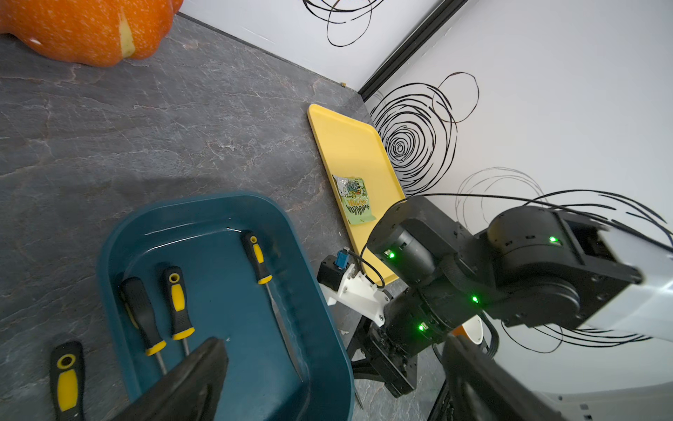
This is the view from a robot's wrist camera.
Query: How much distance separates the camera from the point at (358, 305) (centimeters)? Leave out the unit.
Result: 26.7
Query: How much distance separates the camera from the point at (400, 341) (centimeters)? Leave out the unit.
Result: 24.7
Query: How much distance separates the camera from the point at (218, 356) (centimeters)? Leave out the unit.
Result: 9.0
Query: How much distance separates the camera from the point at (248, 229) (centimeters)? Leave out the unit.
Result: 29.3
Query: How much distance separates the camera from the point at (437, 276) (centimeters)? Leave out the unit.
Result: 21.2
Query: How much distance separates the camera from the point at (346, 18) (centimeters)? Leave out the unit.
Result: 55.0
